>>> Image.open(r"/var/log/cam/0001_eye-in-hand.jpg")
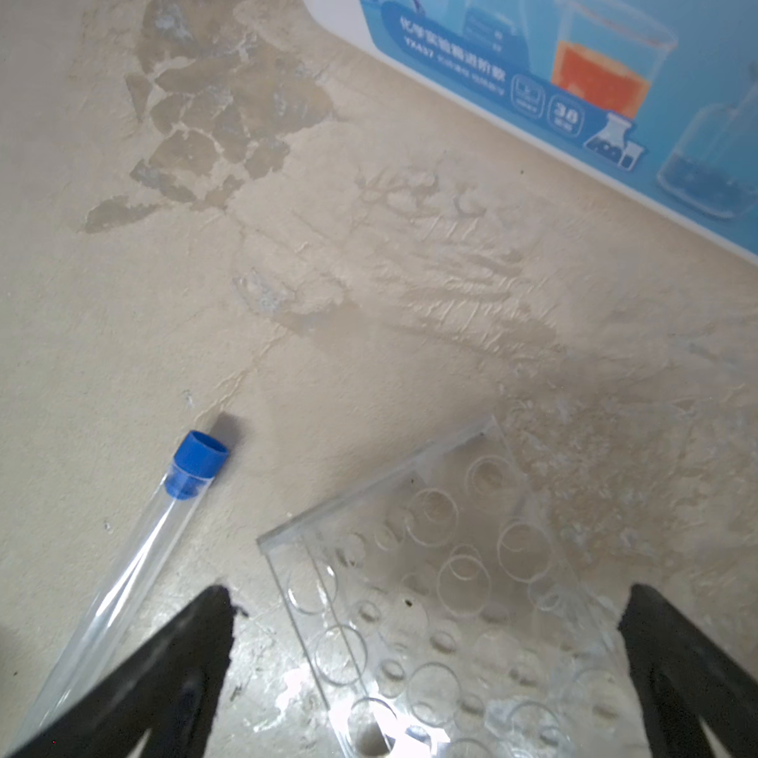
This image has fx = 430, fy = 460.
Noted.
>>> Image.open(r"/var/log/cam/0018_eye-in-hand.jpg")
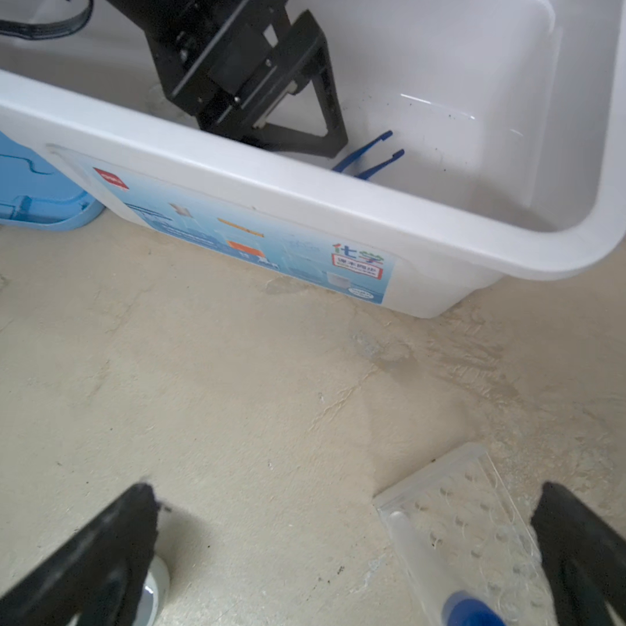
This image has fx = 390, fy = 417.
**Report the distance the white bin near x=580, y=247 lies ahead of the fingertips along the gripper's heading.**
6.0cm in the pointing direction.

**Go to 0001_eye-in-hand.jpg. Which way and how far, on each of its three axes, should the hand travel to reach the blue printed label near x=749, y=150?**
I'd say 8.1cm right, 8.6cm up and 5.6cm forward.

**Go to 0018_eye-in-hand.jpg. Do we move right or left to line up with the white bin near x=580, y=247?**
Right, I think.

